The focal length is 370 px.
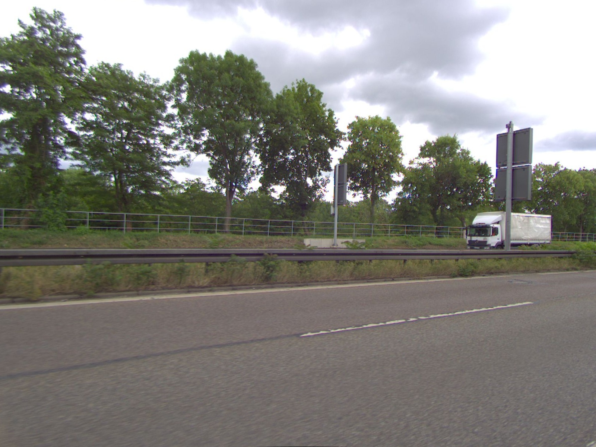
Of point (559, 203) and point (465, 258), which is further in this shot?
point (559, 203)

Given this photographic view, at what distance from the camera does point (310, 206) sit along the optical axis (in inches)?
1475

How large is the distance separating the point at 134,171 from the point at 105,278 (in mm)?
21273

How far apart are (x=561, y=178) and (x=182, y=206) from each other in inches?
2005

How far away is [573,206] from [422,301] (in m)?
64.8

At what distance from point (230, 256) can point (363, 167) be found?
3085cm

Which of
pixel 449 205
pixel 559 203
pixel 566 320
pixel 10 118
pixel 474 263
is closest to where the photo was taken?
pixel 566 320

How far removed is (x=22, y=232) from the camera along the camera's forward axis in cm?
2031

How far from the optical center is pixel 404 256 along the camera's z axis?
12.1 meters

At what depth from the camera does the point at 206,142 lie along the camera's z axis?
32.0m

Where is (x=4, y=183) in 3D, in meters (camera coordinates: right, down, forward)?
(-21.08, -2.74, 26.66)

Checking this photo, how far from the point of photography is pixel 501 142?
17.0m

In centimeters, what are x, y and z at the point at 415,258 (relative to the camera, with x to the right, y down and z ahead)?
(399, 115, 1237)

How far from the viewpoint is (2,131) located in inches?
898

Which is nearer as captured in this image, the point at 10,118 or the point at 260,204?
the point at 10,118

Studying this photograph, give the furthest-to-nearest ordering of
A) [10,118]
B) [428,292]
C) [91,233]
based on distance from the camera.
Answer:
[10,118] > [91,233] > [428,292]

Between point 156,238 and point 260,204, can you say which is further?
point 260,204

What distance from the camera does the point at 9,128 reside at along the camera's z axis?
23.1 m

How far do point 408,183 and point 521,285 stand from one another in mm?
32041

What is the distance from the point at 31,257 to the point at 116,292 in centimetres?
166

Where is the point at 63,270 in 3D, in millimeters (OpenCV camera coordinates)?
(-4756, 921, 7513)

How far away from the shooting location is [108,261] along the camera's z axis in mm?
7672

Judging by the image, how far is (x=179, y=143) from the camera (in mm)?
31857
